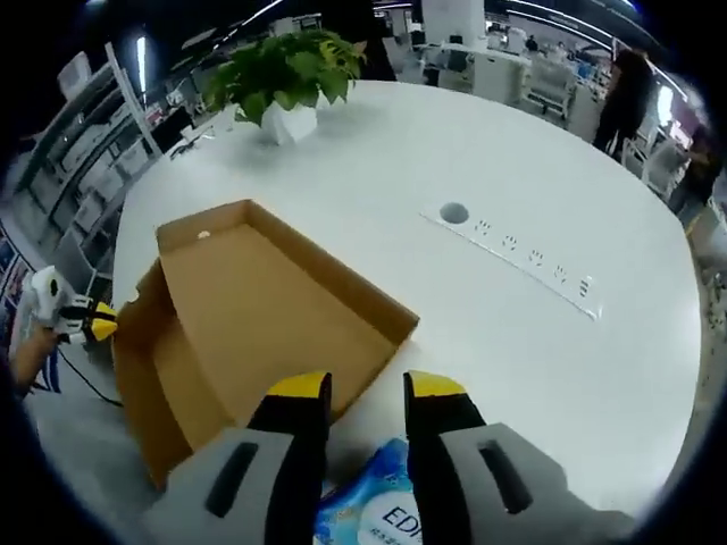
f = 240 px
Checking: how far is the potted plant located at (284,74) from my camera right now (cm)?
Roughly 33.5 cm
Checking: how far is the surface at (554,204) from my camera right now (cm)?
Roughly 29.1 cm
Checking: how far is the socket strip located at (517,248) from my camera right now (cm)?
Roughly 26.2 cm
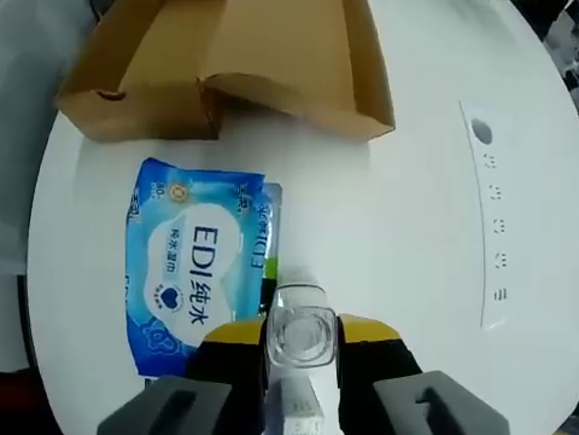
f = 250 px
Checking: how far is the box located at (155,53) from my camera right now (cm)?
Roughly 24.4 cm
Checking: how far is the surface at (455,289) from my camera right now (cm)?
Roughly 21.7 cm
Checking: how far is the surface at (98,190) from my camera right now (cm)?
Roughly 21.4 cm
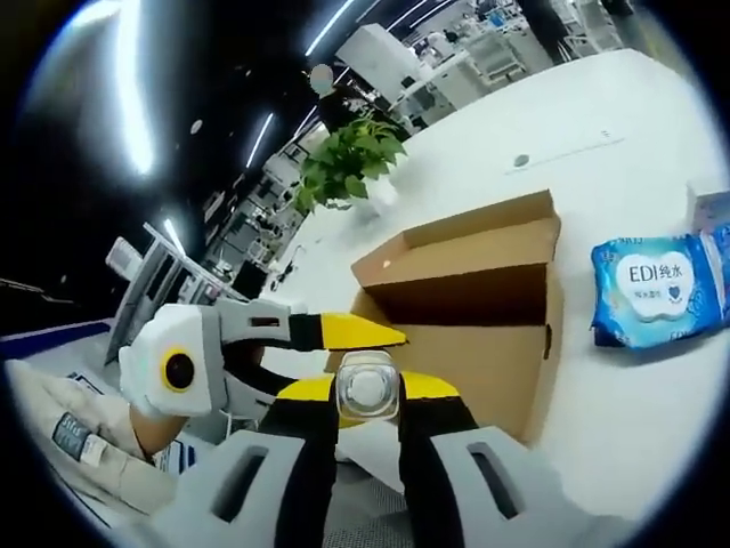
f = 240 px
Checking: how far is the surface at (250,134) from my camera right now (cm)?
Roughly 422.7 cm
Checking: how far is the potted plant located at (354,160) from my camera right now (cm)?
Roughly 60.9 cm
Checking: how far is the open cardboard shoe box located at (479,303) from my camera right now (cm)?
Roughly 27.3 cm
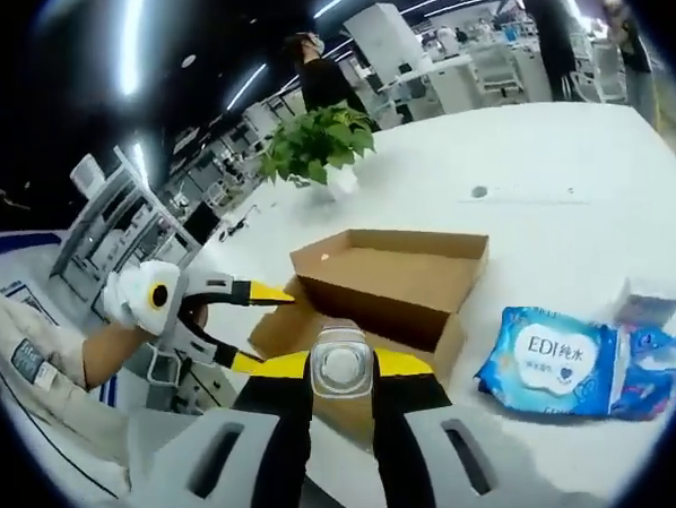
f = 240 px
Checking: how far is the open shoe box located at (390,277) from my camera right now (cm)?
Roughly 33.5 cm
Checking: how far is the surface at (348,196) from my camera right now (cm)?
Roughly 74.5 cm
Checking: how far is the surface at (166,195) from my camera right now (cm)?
Roughly 505.7 cm
